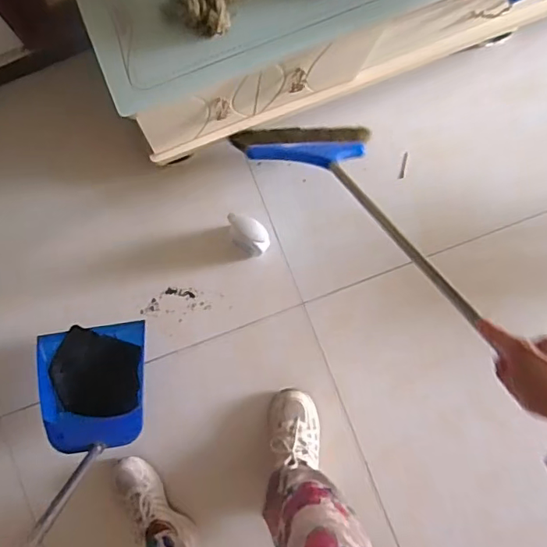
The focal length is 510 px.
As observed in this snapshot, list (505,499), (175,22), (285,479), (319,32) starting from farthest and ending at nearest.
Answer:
(505,499), (285,479), (319,32), (175,22)

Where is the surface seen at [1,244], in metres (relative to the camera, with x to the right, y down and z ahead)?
(-0.684, -0.073, 1.198)

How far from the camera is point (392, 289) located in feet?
4.113

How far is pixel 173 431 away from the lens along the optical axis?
1.180 m

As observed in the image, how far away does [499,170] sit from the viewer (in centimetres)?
134.9

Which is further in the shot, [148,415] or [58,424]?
[148,415]

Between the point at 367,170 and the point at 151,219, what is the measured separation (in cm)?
53.6

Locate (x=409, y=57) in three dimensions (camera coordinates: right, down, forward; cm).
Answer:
(28.9, -47.5, 117.6)

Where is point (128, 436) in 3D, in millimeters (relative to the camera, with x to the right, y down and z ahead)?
(-296, 329, 1005)

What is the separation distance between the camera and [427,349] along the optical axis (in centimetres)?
127.4

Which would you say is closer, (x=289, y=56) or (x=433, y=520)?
(x=289, y=56)

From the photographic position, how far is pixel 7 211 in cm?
121.0

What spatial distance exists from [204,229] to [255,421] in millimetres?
476

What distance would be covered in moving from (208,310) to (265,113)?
18.45 inches

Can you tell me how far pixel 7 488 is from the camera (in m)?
1.169

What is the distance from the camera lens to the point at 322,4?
88.7 centimetres

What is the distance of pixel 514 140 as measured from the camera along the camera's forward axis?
1.343 metres

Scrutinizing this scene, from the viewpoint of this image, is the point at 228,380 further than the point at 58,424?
Yes

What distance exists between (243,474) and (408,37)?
3.342ft

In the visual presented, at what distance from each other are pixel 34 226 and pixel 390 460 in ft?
3.403

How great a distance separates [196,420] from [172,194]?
543mm

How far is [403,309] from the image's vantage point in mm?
1265

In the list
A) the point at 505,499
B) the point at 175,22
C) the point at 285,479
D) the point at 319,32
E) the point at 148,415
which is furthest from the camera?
the point at 505,499
